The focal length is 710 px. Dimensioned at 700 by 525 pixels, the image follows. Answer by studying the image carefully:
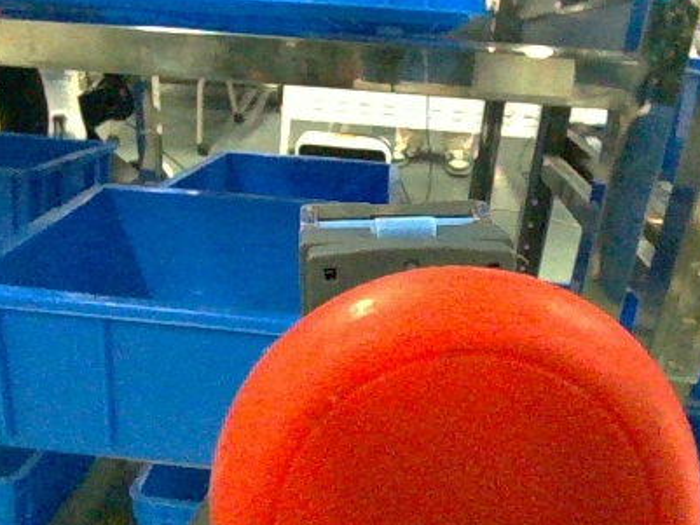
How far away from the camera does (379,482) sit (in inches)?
2.68

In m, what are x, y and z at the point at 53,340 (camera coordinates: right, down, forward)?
(-0.266, 0.070, 0.632)

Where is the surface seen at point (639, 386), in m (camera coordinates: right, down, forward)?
(0.027, 0.012, 0.066)

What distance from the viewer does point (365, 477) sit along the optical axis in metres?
0.068

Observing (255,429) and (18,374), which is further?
(18,374)

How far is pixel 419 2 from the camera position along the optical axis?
51.7 cm

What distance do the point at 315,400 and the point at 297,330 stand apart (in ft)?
0.034

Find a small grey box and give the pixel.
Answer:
(402, 252)

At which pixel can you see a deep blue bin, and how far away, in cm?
[103, 313], 61.4 cm

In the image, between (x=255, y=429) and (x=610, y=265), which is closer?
(x=255, y=429)

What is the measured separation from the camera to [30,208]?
1028 mm

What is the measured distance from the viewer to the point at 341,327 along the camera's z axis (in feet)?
0.230

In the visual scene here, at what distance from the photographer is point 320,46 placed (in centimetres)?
50.7

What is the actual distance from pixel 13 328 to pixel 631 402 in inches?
25.84

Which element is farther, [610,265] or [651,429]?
[610,265]

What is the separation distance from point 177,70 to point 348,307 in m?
0.493

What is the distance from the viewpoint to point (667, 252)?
0.634 m

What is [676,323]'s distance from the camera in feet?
2.126

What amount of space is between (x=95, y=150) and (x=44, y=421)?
684mm
